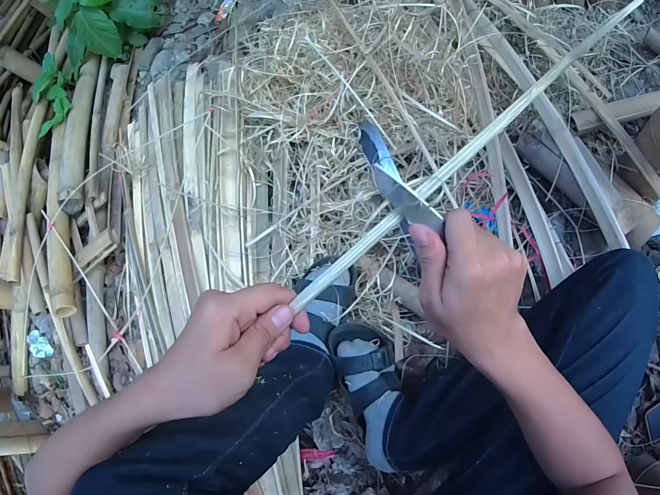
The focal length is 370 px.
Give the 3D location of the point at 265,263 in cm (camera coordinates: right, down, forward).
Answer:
(-11.9, 2.9, 67.2)

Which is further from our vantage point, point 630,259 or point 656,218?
point 656,218

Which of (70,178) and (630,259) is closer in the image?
(630,259)

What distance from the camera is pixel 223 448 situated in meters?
0.298

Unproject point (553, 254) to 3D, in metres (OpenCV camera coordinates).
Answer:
(0.333, 0.010, 0.478)

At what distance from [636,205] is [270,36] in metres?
0.750

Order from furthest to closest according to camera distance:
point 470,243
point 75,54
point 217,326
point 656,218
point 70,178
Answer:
point 75,54
point 70,178
point 656,218
point 470,243
point 217,326

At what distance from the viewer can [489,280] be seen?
0.244 meters

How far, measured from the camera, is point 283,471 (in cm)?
59.5

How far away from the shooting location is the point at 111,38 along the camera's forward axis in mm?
787

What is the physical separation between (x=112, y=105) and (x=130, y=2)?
1.037ft

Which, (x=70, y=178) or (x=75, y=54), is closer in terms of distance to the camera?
(x=70, y=178)

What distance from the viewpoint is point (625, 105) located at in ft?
1.345

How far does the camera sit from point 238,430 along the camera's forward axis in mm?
333

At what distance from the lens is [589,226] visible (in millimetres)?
514

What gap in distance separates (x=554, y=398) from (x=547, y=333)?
5.55 inches

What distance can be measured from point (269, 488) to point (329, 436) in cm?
16.8

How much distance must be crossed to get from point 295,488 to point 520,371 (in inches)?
21.43

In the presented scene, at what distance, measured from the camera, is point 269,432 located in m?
0.370

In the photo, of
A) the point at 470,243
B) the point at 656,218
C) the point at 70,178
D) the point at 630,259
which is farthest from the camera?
the point at 70,178

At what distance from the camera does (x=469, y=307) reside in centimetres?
25.0

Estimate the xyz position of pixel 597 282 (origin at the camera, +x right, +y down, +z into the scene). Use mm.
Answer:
(303, 40, 337)

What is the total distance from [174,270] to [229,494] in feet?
1.621
